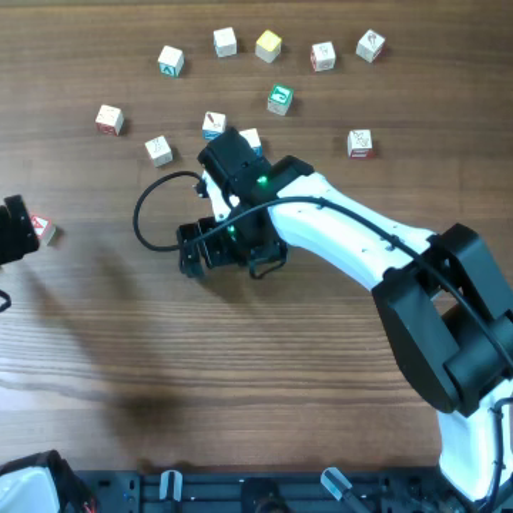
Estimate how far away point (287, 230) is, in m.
0.640
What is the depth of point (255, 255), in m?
0.828
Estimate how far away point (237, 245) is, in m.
0.793
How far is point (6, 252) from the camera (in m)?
0.741
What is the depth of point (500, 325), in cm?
50.8
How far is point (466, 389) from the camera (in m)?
0.502
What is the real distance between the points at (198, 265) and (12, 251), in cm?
22.5
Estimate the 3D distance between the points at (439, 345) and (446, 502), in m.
0.295
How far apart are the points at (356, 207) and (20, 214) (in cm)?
39.5
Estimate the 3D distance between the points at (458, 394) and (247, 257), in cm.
37.0
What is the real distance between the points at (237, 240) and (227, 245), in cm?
2.6
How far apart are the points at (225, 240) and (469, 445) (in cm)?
36.3
